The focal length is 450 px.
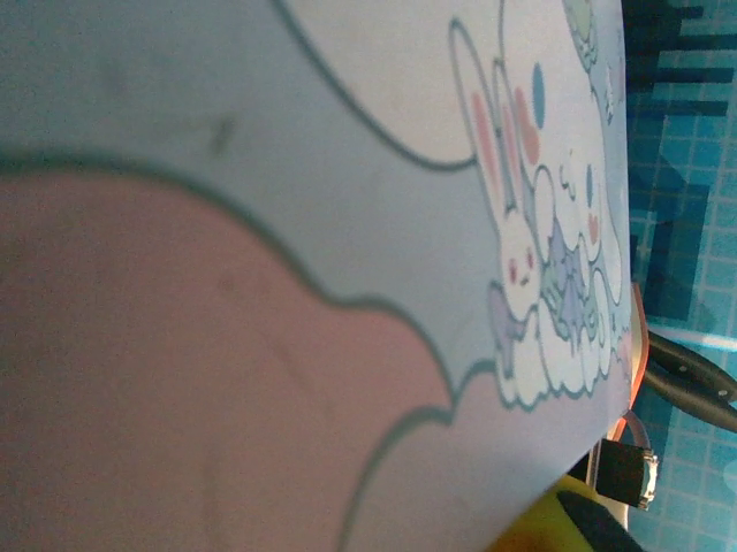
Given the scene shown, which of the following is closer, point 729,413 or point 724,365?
point 729,413

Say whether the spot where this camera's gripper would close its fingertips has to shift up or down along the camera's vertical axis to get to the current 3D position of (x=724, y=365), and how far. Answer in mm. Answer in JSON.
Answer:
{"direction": "down", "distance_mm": 75}

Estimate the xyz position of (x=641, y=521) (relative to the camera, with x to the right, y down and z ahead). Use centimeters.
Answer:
(34.3, 30.9, 55.7)

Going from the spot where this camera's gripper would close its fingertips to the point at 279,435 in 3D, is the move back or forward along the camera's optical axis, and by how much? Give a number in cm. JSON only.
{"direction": "back", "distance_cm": 5.5}

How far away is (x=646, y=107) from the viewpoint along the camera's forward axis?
58.7 cm

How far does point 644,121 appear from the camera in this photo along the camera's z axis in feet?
1.926

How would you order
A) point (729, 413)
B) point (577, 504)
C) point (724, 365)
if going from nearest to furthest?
point (577, 504) < point (729, 413) < point (724, 365)

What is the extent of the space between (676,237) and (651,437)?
0.839 feet

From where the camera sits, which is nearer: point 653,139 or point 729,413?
point 729,413

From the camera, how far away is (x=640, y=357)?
1.225ft

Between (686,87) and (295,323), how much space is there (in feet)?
2.363

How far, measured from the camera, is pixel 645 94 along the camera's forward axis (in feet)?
1.931

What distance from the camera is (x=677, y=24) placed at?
58.0 cm

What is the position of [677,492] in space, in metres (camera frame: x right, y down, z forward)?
(0.381, 0.268, 0.546)

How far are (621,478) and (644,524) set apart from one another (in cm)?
51.7

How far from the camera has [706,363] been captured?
45.9cm

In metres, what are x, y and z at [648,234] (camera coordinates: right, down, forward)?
(0.364, -0.054, 0.576)

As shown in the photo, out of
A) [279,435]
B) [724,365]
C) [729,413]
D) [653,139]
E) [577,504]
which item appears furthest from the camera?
[653,139]

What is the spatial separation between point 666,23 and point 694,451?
0.550 m

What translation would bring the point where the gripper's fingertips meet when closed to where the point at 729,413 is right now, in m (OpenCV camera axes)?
(0.355, 0.102, 0.345)

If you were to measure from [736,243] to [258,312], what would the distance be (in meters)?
0.687

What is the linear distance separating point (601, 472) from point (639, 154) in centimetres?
54.6

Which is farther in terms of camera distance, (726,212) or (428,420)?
(726,212)

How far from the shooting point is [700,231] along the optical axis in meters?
0.558

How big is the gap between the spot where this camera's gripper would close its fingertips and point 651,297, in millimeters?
599

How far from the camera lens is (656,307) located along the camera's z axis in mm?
567

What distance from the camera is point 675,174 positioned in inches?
22.48
